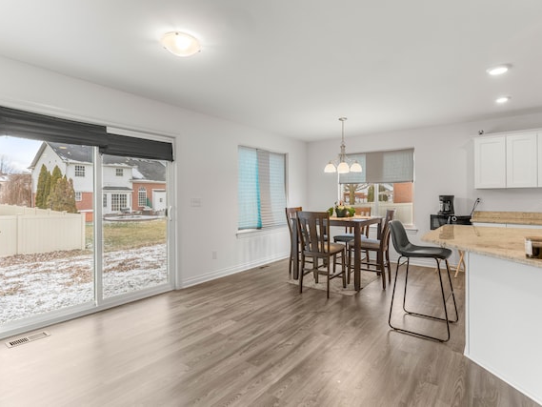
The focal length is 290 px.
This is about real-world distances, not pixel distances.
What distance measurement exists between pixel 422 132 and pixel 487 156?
1150 mm

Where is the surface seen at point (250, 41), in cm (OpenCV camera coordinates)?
(-16, -131, 238)

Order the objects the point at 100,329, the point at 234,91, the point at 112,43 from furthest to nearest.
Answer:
the point at 234,91
the point at 100,329
the point at 112,43

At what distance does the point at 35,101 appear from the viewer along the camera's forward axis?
284cm

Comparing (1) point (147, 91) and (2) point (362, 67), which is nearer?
(2) point (362, 67)

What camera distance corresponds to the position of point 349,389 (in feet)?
6.18

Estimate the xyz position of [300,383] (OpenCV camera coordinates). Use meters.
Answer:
(0.20, 1.20, 1.95)

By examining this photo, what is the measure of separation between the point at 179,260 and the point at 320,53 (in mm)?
3065

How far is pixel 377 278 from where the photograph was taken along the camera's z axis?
14.4ft

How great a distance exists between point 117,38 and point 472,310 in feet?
11.2

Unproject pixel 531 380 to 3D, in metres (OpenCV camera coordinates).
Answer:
(1.58, 1.07, 1.73)

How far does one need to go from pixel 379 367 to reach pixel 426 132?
4441mm

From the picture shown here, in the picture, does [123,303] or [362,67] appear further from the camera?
[123,303]

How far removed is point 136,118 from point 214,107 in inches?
40.3

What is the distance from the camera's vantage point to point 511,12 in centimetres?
196

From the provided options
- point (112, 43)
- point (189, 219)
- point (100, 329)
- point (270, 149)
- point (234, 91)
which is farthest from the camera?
point (270, 149)

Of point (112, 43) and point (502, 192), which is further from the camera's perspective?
point (502, 192)

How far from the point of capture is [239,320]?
9.72 feet

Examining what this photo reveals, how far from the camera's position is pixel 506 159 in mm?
4300

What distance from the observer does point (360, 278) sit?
4.14 meters

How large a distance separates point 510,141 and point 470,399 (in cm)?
402

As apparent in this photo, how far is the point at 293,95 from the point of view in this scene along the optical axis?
3.66 m

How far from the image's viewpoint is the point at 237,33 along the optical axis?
7.43 ft
